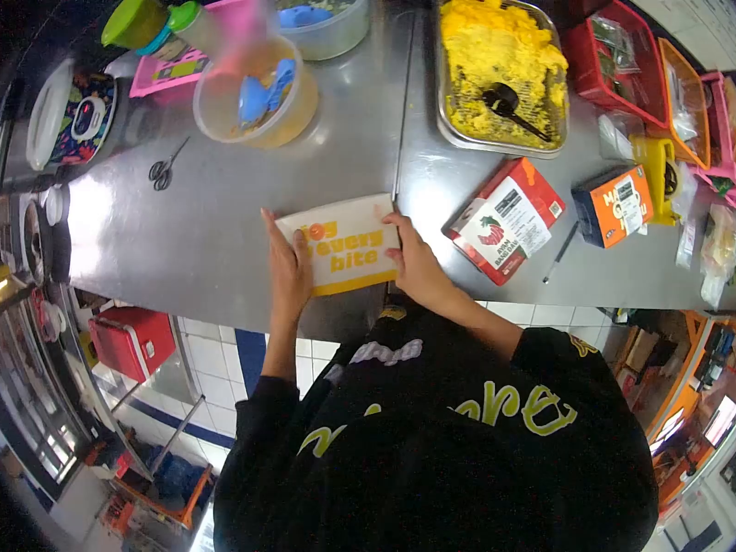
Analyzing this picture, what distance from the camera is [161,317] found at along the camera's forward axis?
4.190ft

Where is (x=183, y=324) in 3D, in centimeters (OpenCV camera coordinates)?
(-118.7, 30.6, 151.6)

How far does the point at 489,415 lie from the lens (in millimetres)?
198

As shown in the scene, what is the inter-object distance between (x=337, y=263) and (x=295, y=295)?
0.07 m

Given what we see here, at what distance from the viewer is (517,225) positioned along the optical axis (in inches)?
14.46

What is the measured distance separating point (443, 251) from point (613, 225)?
32.3cm

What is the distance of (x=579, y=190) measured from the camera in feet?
1.27

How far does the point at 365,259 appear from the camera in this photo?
1.307ft

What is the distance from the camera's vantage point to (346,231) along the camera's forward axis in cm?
38.9

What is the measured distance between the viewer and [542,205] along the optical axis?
359 mm

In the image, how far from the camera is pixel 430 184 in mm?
426

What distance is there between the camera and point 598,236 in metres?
0.38

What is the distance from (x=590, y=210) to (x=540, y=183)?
13.2cm

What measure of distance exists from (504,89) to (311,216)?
34.5 centimetres

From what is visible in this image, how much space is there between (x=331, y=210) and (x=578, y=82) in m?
0.52

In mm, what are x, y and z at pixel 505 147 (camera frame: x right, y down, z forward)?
(192, -185, 341)

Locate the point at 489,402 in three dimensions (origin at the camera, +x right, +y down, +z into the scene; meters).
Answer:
(0.101, 0.108, 0.208)
